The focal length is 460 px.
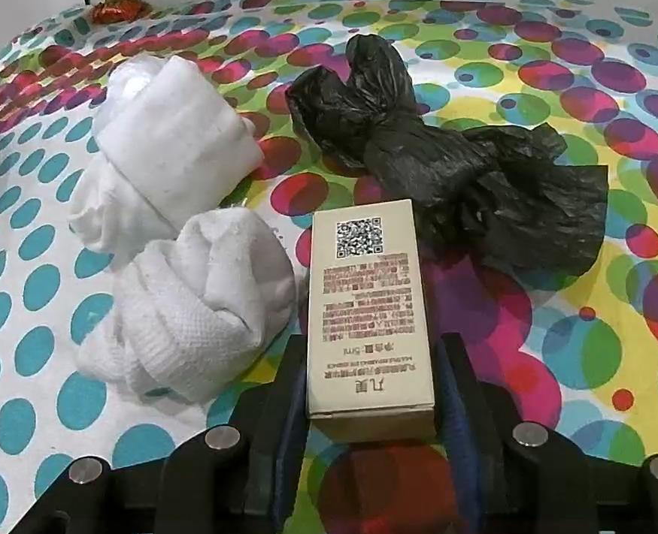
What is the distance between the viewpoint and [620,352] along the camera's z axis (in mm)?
114

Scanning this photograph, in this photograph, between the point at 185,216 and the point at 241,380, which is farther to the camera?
the point at 185,216

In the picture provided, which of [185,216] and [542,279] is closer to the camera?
[542,279]

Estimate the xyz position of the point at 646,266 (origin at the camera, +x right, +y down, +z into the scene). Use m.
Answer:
(0.103, 0.002, 0.126)

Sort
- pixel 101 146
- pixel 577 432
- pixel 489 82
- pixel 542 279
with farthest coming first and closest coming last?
pixel 489 82, pixel 101 146, pixel 542 279, pixel 577 432

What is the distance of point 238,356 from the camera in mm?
122

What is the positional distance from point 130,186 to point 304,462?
0.110 m

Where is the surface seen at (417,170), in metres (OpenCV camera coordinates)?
(0.025, -0.028, 0.129)

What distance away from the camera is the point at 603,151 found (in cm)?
15.9

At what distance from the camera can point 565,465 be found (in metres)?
0.067

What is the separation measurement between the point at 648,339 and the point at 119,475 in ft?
0.462

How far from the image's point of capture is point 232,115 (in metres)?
0.164

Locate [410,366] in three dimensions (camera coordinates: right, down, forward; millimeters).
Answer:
(18, 22, 100)

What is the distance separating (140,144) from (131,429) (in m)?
0.098

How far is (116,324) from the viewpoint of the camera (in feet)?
0.418

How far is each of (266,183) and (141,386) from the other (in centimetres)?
9.9

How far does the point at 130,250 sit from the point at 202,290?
65 millimetres

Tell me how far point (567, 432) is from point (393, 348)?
5.5 cm

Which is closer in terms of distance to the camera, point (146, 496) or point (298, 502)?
point (146, 496)

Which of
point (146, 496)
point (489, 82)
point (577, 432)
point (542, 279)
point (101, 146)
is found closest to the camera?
point (146, 496)

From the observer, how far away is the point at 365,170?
18.1 cm

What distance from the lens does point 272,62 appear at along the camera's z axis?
25.1 centimetres

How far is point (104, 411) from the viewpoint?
0.142 m
